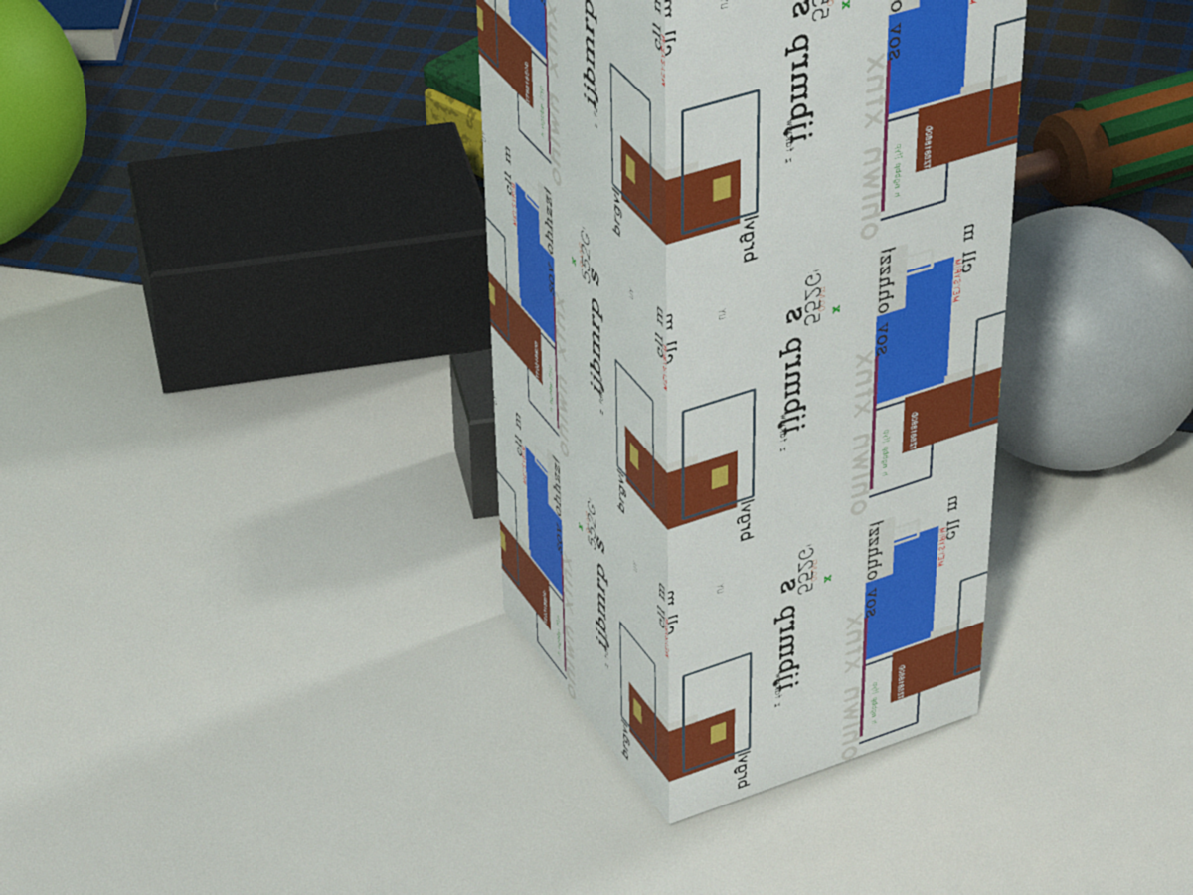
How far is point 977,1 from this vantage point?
542 millimetres

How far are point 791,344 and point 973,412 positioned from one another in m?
0.048

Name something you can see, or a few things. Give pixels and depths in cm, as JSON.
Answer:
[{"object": "block", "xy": [311, 256], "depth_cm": 72.1}]

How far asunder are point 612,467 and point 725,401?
0.034m

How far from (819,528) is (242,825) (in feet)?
0.413

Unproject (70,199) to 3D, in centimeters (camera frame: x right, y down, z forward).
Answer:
(-13.0, -6.1, 80.3)

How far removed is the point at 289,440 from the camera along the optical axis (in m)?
0.721

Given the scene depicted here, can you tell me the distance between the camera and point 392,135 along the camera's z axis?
0.761 metres

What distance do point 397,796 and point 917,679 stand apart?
0.103m

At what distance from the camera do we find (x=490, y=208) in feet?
2.001

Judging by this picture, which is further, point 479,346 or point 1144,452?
point 479,346

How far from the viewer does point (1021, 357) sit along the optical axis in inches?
26.48

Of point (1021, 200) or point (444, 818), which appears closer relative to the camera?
point (444, 818)

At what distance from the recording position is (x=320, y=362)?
0.738 meters

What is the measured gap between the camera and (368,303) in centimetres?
73.2

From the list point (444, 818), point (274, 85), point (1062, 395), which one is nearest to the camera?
point (444, 818)

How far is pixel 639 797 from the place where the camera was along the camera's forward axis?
62.4cm

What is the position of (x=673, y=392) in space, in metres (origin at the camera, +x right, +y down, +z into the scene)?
(0.013, -0.009, 0.558)
